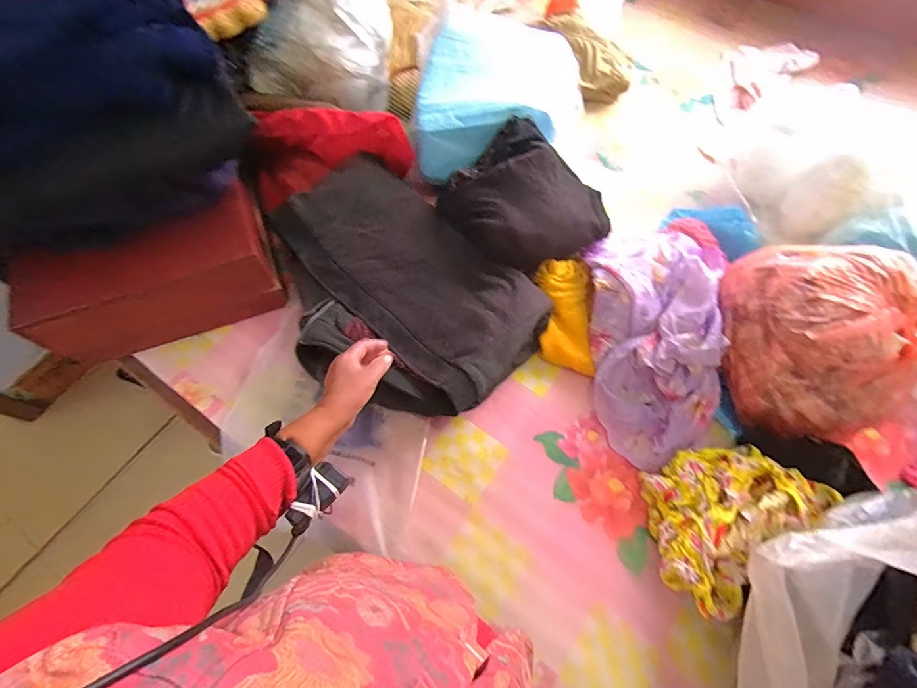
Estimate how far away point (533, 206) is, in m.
0.700
